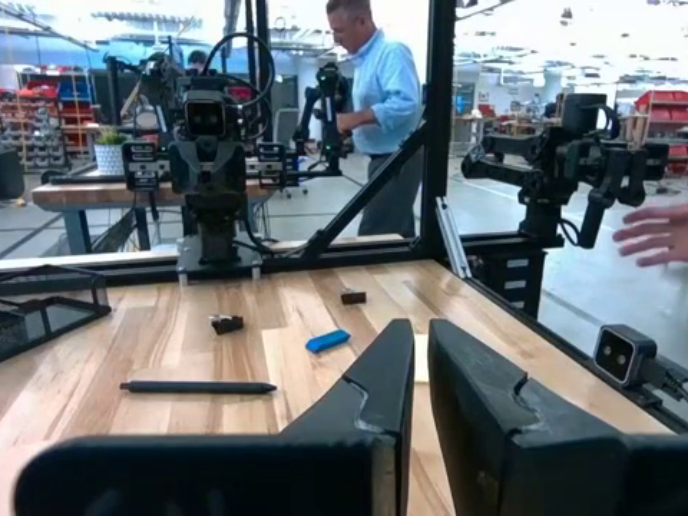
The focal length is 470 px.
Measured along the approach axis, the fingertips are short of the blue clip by 37 centimetres.
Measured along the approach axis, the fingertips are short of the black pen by 27 centimetres.
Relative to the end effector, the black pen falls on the left.
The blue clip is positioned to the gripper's left.
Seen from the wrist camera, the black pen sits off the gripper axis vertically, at 20 centimetres down.
